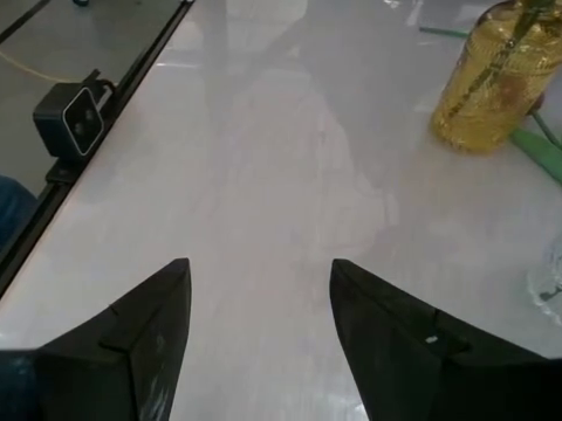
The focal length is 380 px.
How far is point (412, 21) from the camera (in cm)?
46.5
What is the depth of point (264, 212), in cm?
28.2
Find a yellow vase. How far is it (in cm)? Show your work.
Position in the image: (499, 76)
Endpoints: (465, 46), (543, 94)
Size in pixels = √((543 − 465)² + (94 − 46)²) = 92 px
Real size ≈ 6.7 cm
Distance from the camera = focal length × real size ÷ size in pixels = 380 × 6.7 ÷ 92 = 27.7 cm
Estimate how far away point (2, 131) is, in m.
1.58
